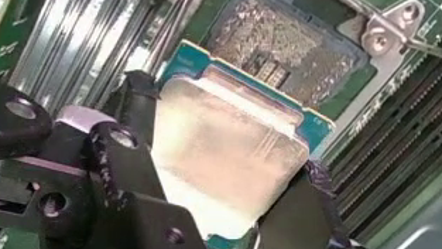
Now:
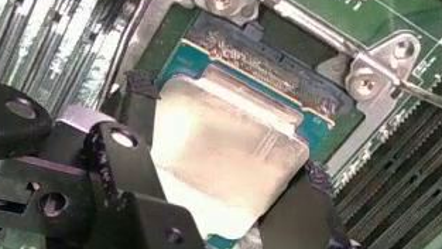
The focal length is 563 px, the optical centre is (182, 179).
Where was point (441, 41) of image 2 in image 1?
[441, 6]
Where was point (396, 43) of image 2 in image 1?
[404, 7]
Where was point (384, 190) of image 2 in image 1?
[392, 136]
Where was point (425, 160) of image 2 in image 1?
[425, 111]
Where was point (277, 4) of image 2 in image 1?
out of view
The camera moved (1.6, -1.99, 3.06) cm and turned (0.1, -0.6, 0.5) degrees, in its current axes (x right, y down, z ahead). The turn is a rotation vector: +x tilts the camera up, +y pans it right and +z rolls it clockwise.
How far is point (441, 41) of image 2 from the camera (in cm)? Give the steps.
Same point in image 1: (441, 6)
Lens distortion: small
Corrected for the turn = (441, 6) rotated by (-0.1, 0.6, -0.5) degrees = (447, 4)
Parallax in y = 4 - 41 = -37 px
Pixels from centre = 4 - 179 = -175 px
Depth = (focal length × move down - pixels from centre × move ahead) / parallax = (563 × (-1.99) - (-175) × 3.06) / (-37) = (-1120.37 - (-535.5)) / (-37) = -584.87 / (-37) = 15.8 cm
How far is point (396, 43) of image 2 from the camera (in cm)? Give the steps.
Same point in image 1: (404, 7)
Lens distortion: small
Corrected for the turn = (404, 7) rotated by (-0.1, 0.6, -0.5) degrees = (409, 5)
Parallax in y = 5 - 43 = -38 px
Pixels from centre = 5 - 179 = -174 px
Depth = (focal length × move down - pixels from centre × move ahead) / parallax = (563 × (-1.99) - (-174) × 3.06) / (-38) = (-1120.37 - (-532.44)) / (-38) = -587.93 / (-38) = 15.5 cm
